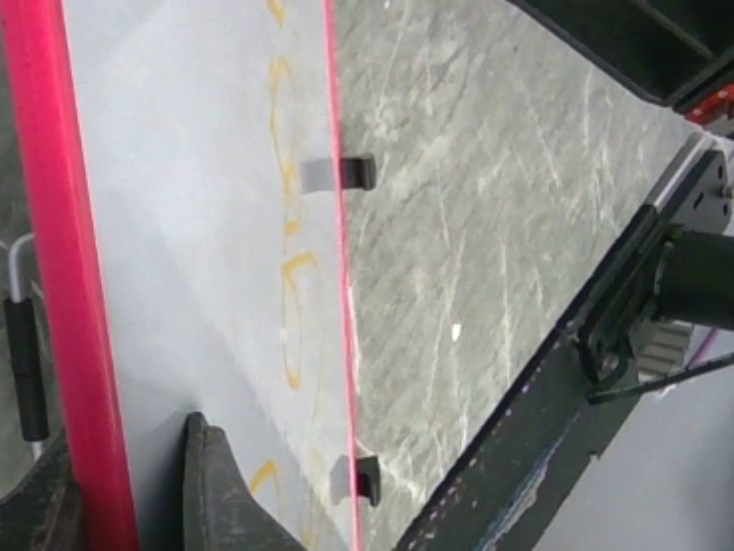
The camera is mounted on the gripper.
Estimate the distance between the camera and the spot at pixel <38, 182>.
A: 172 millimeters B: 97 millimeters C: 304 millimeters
B
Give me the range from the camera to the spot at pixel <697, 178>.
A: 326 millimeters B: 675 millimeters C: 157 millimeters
B
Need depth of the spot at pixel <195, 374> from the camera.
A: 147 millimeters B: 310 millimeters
A
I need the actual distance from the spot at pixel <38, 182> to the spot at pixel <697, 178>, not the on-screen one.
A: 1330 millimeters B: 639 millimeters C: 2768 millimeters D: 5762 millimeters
B
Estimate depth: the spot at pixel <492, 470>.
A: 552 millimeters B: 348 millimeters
A
